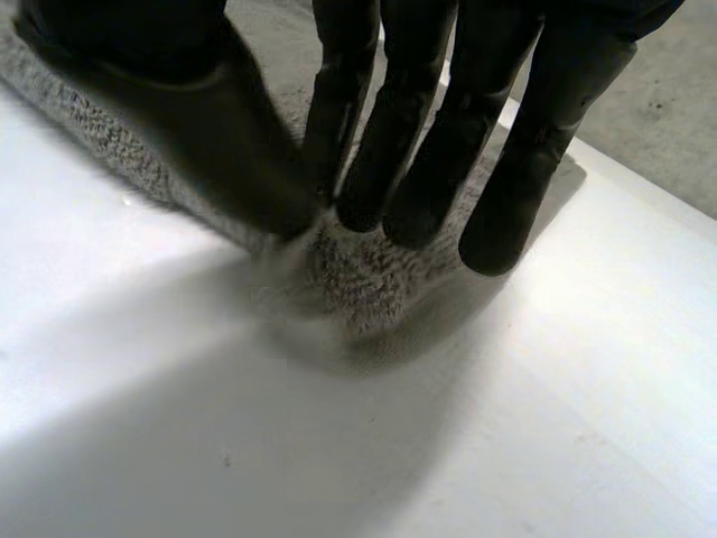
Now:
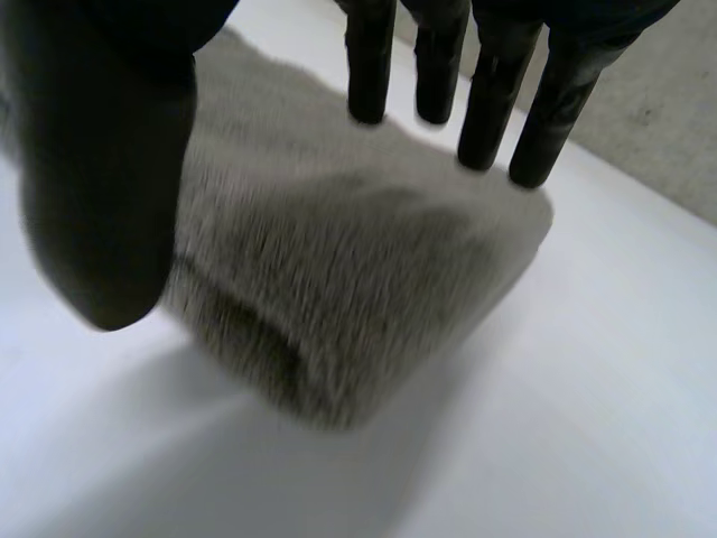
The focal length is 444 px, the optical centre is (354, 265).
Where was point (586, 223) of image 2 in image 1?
[598, 220]
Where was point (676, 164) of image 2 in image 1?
[688, 161]
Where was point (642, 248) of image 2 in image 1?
[659, 247]
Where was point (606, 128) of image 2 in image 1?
[614, 123]
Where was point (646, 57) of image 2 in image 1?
[658, 48]
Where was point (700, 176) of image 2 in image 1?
[714, 174]
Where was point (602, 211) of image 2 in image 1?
[614, 208]
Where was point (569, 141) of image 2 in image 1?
[575, 137]
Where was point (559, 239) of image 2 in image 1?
[572, 235]
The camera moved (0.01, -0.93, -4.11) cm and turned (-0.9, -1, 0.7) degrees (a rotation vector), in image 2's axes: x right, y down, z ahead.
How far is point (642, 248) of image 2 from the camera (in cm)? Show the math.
Same point in image 1: (659, 247)
Lens distortion: small
Corrected for the turn = (659, 247) rotated by (0.9, 1, -0.7) degrees = (671, 236)
Parallax in x = 671 - 642 = 29 px
Pixels from centre = 671 - 354 = 317 px
Depth = (focal length * move right - pixels from centre * move ahead) / parallax = (444 * 0.01 - 317 * (-4.11)) / 29 = (4.44 - (-1302.87)) / 29 = 1307.31 / 29 = 45.1 cm
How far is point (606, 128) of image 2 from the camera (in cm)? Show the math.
Same point in image 1: (614, 123)
Lens distortion: small
Corrected for the turn = (614, 123) rotated by (0.9, 1, -0.7) degrees = (624, 110)
Parallax in x = 624 - 606 = 18 px
Pixels from centre = 624 - 354 = 270 px
Depth = (focal length * move right - pixels from centre * move ahead) / parallax = (444 * 0.01 - 270 * (-4.11)) / 18 = (4.44 - (-1109.7)) / 18 = 1114.14 / 18 = 61.9 cm
